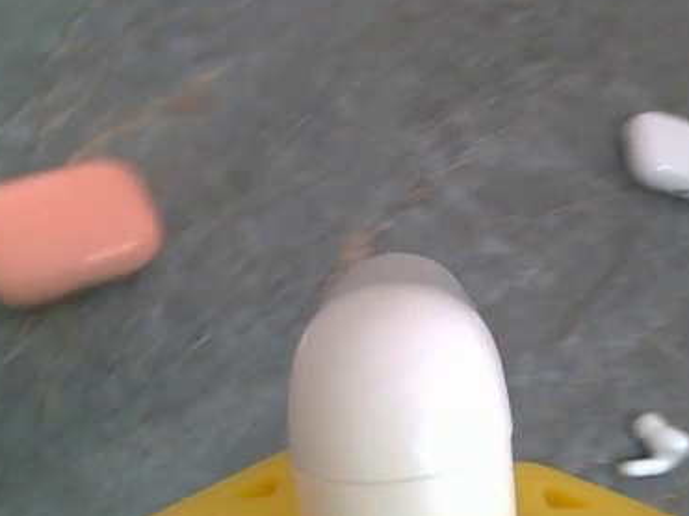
**Distance of the spot at pixel (93, 244) from the lens? A rough figure will do.**
Roughly 26 centimetres.

**Let me check the distance from the white case seen at (402, 416) to the spot at pixel (517, 364). A rough figure will do.**
Roughly 25 centimetres.

**Give the depth of the white case seen at (402, 416) relative to the camera. A rough figure will do.**
Roughly 6 centimetres.

**What's the camera's distance to the spot at pixel (129, 258)? A rough figure will do.**
Roughly 26 centimetres.

**Is the separation between the spot at pixel (374, 342) and the camera under 5 centimetres? (yes/no)**
No.

**Which is closer to the camera if you compare the spot at pixel (517, 364) and the spot at pixel (617, 84)?**
The spot at pixel (517, 364).

**Where along the depth axis is the spot at pixel (259, 86), counting from the camera? A rough figure will do.**
Roughly 33 centimetres.

**What's the depth to the spot at pixel (630, 19)? A rough figure will do.**
Roughly 44 centimetres.

